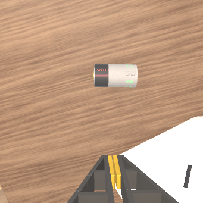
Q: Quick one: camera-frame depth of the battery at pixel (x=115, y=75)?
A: 13.2 in.
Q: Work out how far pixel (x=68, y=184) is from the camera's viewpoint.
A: 16.4 in.
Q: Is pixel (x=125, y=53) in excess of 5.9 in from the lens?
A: Yes.
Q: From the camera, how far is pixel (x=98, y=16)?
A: 13.6 in.
